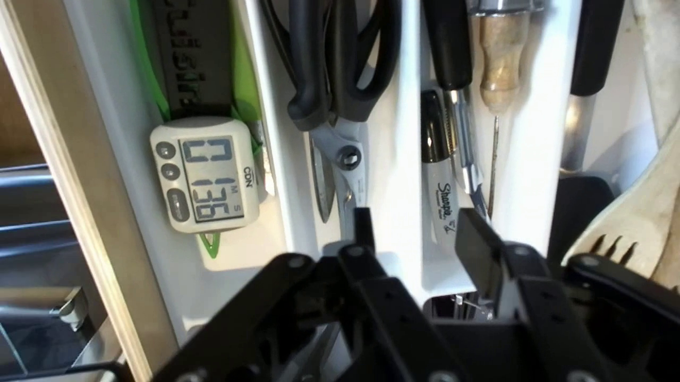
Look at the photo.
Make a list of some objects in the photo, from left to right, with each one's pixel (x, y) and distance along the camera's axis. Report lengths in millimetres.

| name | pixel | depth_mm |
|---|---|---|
| white drawer organizer | [193, 286] | 313 |
| white digital timer | [205, 166] | 263 |
| black handled scissors | [324, 53] | 234 |
| Sharpie marker | [441, 190] | 300 |
| black handled metal tool | [448, 25] | 254 |
| black spatula | [580, 197] | 315 |
| black handled metal tool | [600, 22] | 261 |
| wooden fork | [636, 225] | 273 |

